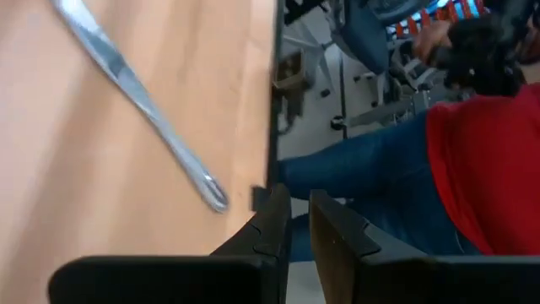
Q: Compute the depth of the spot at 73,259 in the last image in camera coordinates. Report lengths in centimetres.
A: 16.6 cm.
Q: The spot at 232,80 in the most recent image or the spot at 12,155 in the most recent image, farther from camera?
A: The spot at 232,80 in the most recent image.
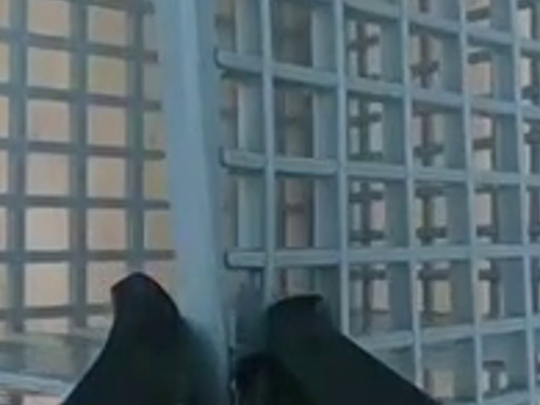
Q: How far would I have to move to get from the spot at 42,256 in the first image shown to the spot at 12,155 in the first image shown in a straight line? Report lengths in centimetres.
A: 6.1 cm.
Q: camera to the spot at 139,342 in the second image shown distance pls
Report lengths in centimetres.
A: 8.7 cm.
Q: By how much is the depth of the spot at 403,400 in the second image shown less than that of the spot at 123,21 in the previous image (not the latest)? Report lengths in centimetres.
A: 14.7 cm.
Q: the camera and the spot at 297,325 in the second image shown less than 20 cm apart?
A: Yes.
